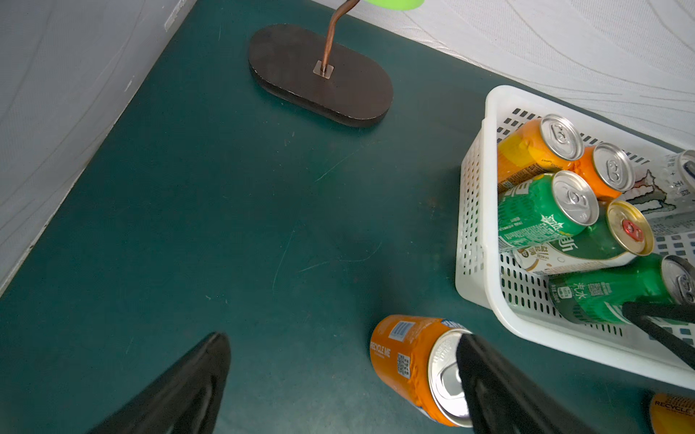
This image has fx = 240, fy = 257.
I'd like the distance from the camera to the white basket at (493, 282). In cm, please. No need to be exact. Answer: 21 cm.
From the wrist camera, does the orange can at (413, 344) show up left or right of the gripper? Answer: Right.
I want to know the distance between the gripper fingertips and the green can at (546, 210). In cm, please. No need to be exact. Answer: 25 cm.
lateral delta fingertips to the white basket
In cm, please. No need to be exact. Answer: 13 cm to the right.
Along the approach axis only, how far from the fingertips to the orange can at (413, 344) (cm)? No need to be exact. Answer: 6 cm.
